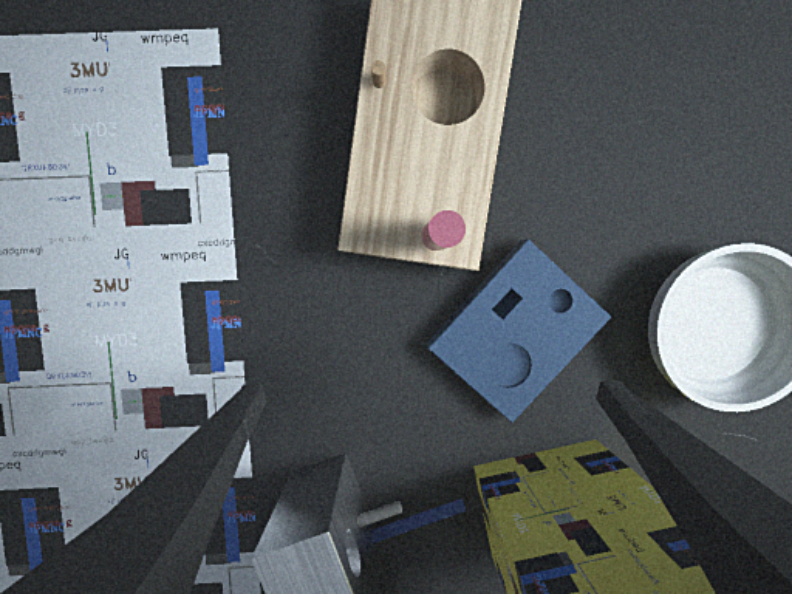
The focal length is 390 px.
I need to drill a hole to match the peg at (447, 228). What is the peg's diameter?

about 1.4 cm

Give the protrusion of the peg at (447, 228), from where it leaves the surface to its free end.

about 3.2 cm

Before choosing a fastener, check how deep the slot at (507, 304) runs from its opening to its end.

about 0.9 cm

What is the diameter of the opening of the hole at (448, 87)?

about 3.3 cm

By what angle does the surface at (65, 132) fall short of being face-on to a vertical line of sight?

about 0°

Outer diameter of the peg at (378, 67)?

about 0.6 cm

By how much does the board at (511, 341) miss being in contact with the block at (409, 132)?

about 1.0 cm

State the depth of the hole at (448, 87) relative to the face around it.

about 1.8 cm

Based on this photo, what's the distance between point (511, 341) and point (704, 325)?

about 10.2 cm

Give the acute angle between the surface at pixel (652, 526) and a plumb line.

about 0°

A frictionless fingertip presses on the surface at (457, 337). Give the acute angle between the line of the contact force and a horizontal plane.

about 90°

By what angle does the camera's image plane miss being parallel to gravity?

about 85°

